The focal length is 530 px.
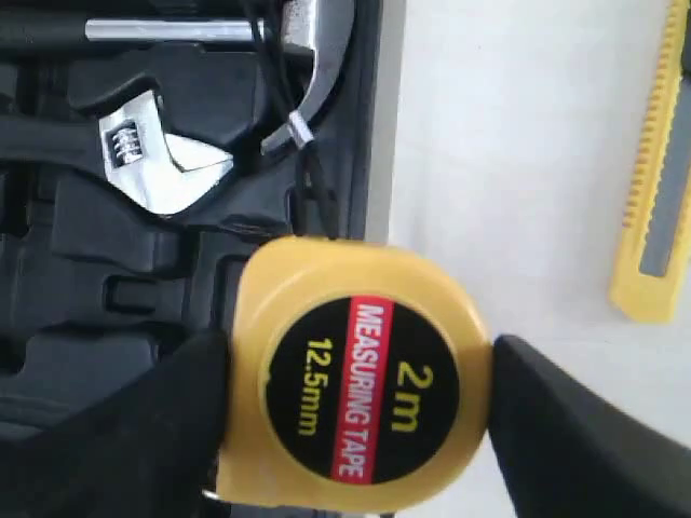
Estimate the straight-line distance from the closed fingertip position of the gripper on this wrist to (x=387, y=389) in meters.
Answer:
0.032

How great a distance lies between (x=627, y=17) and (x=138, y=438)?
0.219m

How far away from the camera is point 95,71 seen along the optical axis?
22.5cm

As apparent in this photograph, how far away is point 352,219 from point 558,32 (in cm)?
10.9

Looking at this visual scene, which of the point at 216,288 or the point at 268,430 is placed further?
the point at 216,288

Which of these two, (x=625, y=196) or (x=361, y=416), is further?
(x=625, y=196)

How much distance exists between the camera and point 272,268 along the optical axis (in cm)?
11.2

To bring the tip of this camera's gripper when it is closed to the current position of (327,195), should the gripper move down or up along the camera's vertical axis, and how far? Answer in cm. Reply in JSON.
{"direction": "up", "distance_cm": 5.0}

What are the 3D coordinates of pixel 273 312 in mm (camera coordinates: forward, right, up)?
(108, -14, -15)

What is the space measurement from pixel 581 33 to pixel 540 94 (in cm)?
2.7

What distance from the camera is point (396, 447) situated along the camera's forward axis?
0.234 ft

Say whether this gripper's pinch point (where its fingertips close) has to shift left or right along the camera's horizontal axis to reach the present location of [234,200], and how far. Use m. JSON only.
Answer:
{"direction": "left", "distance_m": 0.045}

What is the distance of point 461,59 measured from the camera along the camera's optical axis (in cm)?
21.5

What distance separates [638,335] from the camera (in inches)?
7.68

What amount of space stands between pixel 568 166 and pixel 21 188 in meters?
0.234

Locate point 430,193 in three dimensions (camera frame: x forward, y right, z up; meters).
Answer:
(0.213, 0.034, 0.018)

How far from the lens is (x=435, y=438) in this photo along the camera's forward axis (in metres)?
0.074

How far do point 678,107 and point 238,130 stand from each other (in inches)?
6.43

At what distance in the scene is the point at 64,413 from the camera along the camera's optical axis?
211 millimetres

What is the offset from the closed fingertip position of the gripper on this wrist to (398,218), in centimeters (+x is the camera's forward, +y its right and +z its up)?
(9.5, 2.0, 4.2)

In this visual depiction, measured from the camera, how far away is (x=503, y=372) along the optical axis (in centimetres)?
11.0

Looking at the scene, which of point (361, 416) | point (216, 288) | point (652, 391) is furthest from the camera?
point (216, 288)

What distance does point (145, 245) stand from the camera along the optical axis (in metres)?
0.212

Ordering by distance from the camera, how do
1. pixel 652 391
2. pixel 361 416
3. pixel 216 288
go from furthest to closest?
pixel 216 288 > pixel 652 391 > pixel 361 416

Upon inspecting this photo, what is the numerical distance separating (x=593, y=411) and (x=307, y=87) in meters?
0.173

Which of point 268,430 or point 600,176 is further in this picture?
point 600,176

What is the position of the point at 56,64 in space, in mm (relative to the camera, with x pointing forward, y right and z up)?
(234, -126, 76)
